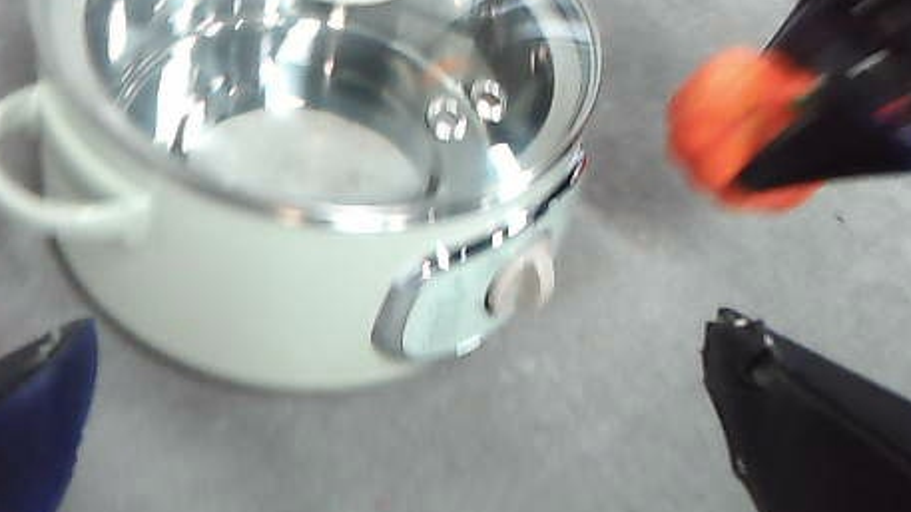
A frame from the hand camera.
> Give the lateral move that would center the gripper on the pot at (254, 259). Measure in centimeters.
left 5.4 centimeters
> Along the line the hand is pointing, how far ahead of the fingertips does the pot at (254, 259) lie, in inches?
about 6.9 inches
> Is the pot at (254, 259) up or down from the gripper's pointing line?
down
